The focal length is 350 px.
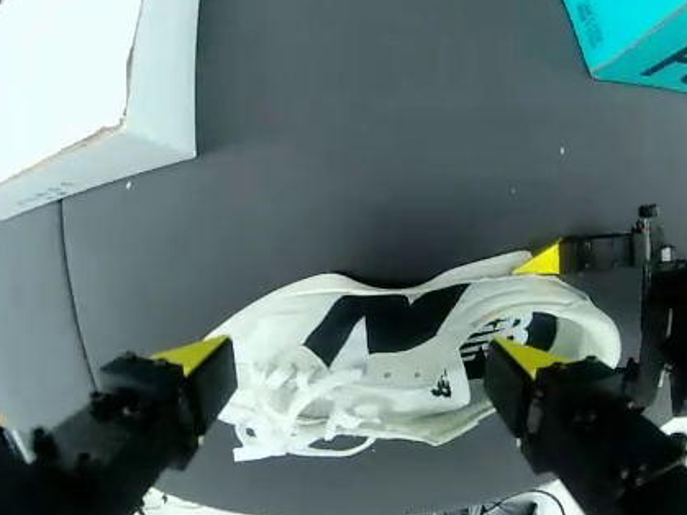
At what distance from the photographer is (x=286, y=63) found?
254 millimetres

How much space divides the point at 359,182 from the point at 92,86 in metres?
0.215

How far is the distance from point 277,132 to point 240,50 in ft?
0.299

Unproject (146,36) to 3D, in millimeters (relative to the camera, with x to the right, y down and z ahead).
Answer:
(-142, -150, 177)

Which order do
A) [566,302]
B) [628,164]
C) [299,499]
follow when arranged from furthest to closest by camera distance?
[299,499], [628,164], [566,302]

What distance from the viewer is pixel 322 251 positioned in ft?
0.874

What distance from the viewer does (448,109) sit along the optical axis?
9.65 inches

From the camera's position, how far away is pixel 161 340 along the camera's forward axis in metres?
0.291

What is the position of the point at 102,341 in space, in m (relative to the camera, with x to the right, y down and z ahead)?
(-0.261, 0.099, 0.301)

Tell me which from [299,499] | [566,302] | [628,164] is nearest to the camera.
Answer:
[566,302]

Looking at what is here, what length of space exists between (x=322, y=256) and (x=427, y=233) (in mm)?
82

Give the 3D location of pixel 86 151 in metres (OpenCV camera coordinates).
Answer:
(-0.183, -0.069, 0.186)

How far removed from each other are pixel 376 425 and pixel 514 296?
10.9 cm

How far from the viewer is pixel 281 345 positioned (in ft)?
0.707

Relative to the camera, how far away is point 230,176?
0.880 ft

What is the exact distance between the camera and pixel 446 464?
27.6 cm

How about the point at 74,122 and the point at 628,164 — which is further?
the point at 628,164

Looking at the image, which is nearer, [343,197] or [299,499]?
[343,197]

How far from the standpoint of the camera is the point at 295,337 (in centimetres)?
21.7

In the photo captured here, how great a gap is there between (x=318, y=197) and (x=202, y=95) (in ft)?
0.470

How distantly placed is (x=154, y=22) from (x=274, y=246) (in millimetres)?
203

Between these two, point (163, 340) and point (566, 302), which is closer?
point (566, 302)

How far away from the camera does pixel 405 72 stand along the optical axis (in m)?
0.245
